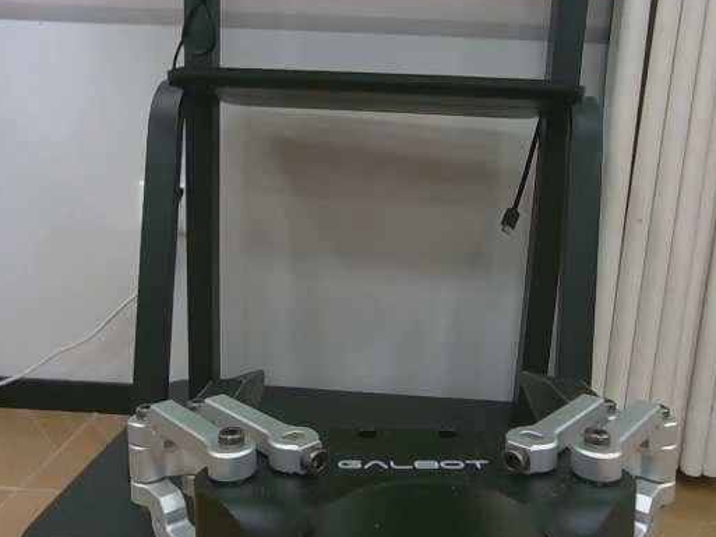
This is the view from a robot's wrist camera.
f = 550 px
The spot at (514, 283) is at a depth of 37.4 inches.
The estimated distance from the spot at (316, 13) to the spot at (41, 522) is 31.0 inches.
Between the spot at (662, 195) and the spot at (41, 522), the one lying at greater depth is the spot at (662, 195).
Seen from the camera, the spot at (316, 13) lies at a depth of 34.0 inches.
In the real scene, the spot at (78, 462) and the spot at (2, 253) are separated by 15.6 inches, point to point.
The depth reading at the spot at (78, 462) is 33.8 inches.
